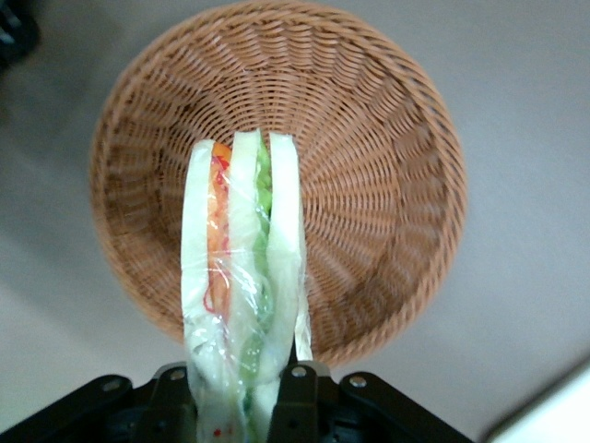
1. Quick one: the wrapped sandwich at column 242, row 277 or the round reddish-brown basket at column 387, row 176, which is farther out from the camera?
the round reddish-brown basket
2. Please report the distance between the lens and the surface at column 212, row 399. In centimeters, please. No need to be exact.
10 centimeters
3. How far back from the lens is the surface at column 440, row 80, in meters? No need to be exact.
0.30 meters
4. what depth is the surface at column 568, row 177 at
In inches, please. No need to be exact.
12 inches
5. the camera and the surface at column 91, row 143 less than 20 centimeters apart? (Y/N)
N
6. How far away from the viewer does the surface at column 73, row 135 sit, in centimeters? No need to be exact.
34 centimeters
